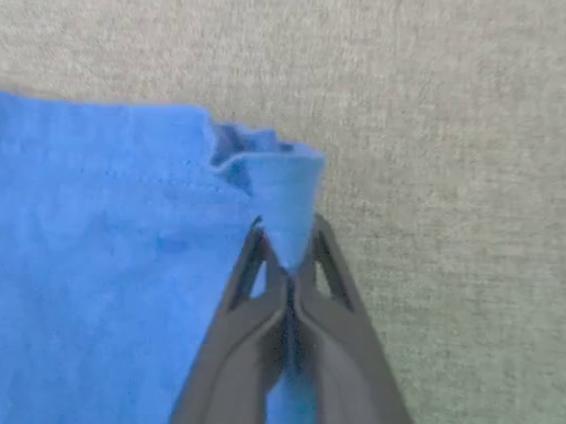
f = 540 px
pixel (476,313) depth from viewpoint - 13.0 cm
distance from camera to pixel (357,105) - 14.7 cm
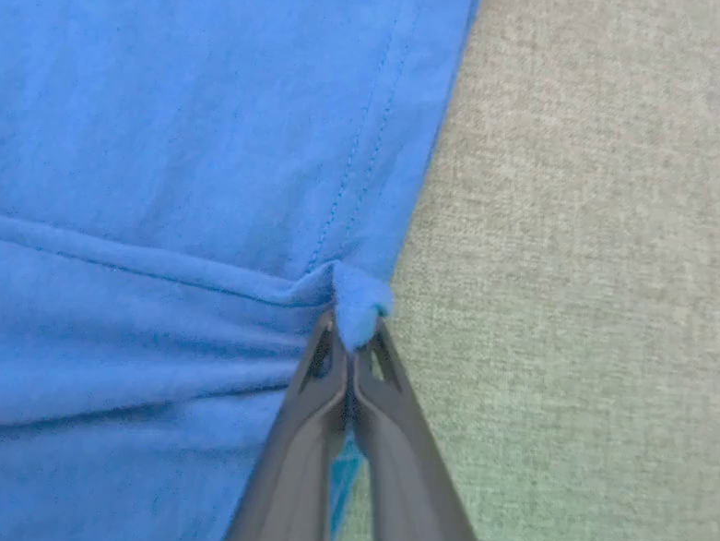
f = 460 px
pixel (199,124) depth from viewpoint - 10.3 cm
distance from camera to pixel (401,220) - 10.4 cm
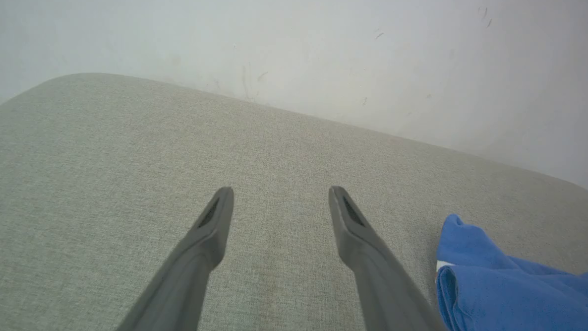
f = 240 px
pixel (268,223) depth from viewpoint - 22.1 cm
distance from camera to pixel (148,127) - 29.1 cm
